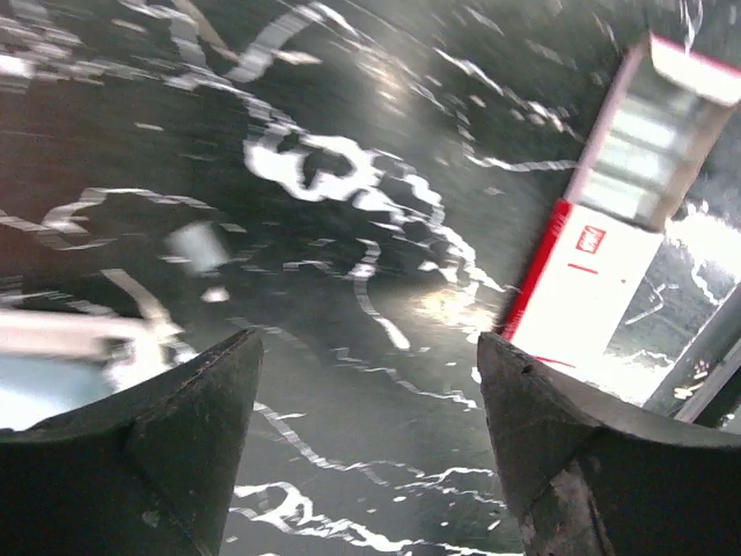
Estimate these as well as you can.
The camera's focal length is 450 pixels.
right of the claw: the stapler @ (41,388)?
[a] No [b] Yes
a
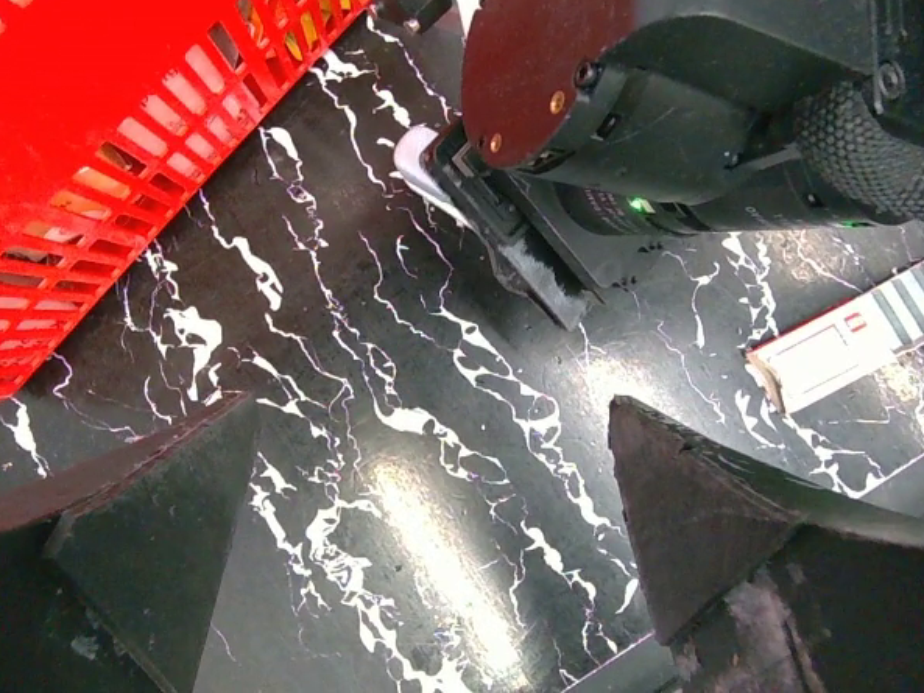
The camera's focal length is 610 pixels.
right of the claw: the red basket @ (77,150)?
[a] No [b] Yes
a
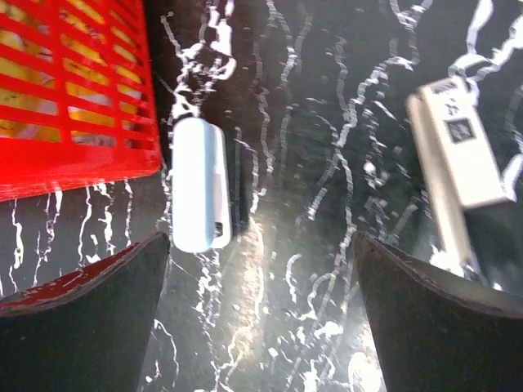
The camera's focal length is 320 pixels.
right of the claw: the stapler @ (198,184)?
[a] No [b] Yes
a
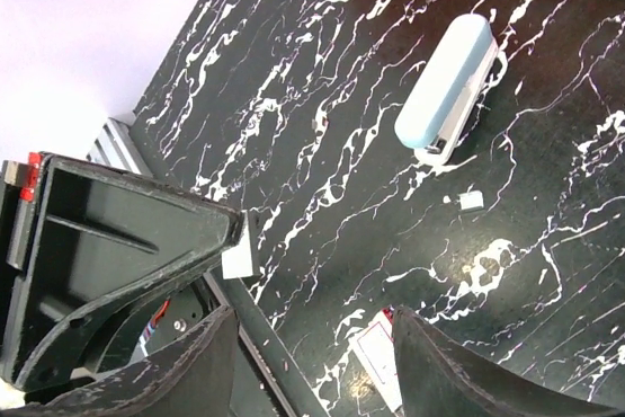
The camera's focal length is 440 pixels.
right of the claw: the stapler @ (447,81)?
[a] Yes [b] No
a
